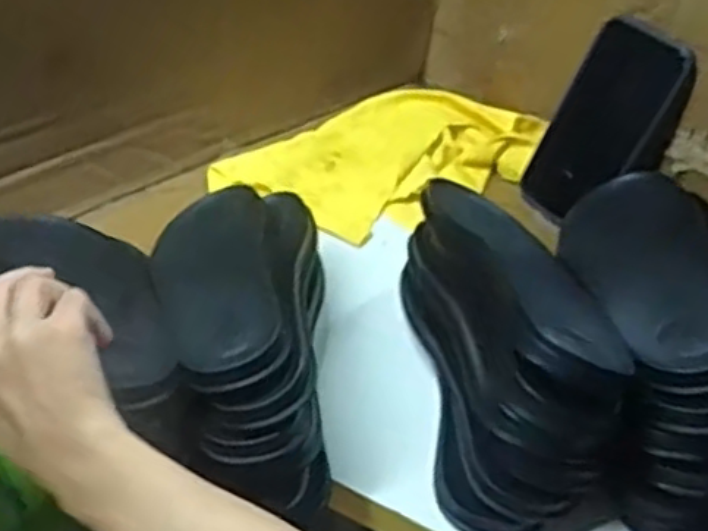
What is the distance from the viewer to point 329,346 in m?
0.670

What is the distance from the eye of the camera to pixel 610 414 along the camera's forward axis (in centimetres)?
51.2

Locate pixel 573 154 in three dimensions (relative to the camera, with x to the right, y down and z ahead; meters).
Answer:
(0.180, -0.092, 0.767)

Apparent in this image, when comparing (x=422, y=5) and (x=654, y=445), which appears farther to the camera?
(x=422, y=5)

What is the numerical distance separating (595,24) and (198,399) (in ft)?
1.532

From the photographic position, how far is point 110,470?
15.62 inches

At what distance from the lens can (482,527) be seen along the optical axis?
56.4cm

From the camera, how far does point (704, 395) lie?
1.699 feet

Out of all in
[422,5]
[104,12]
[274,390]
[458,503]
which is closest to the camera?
[274,390]

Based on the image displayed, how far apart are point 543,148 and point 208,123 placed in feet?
0.975

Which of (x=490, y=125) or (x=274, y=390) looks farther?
(x=490, y=125)

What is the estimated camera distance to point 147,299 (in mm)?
544

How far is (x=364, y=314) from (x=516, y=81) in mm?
297

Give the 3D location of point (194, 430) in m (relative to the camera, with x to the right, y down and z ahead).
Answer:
(-0.092, 0.095, 0.489)

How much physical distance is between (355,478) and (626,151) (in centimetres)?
35.1

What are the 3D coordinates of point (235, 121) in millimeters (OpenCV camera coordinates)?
(-114, -137, 822)

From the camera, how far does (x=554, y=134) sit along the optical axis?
77.7 centimetres

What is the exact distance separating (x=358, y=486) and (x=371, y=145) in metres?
0.360

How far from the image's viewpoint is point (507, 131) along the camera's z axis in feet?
2.716

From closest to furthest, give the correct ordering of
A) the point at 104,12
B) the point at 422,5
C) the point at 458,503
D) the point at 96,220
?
the point at 458,503 → the point at 104,12 → the point at 96,220 → the point at 422,5

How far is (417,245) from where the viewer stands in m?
0.660

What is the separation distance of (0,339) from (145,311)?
11.4cm

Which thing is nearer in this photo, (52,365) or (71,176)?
(52,365)
